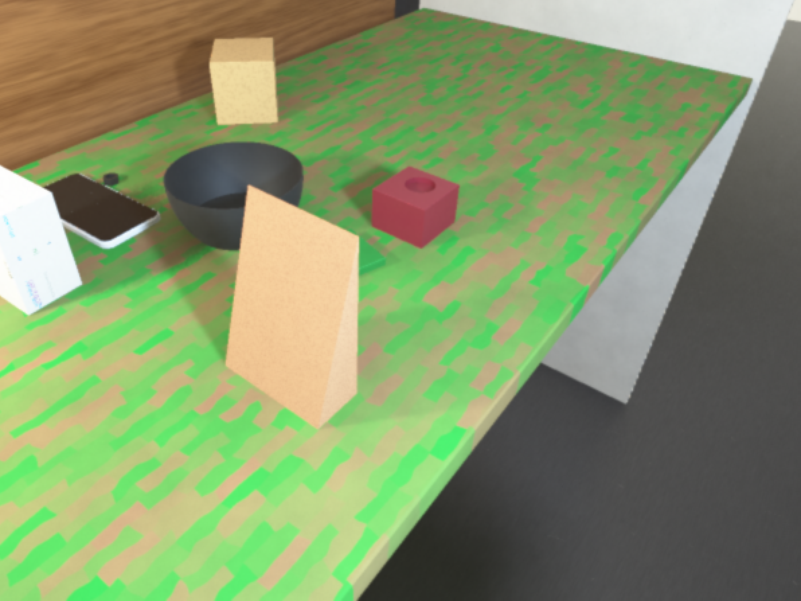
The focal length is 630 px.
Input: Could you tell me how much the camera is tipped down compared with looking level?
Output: Roughly 40 degrees.
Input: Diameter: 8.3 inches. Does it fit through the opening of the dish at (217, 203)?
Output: No.
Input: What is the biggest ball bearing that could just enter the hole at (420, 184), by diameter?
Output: Roughly 1.3 inches.
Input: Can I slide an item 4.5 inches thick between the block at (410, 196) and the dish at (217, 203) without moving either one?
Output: No.
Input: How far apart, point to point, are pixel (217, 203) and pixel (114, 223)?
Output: Roughly 4.2 inches.
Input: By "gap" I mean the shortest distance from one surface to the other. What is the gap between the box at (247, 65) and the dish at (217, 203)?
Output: Roughly 7.0 inches.
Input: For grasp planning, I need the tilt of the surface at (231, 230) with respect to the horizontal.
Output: Roughly 76 degrees.
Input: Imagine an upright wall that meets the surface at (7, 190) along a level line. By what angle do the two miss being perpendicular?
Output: Roughly 0 degrees.
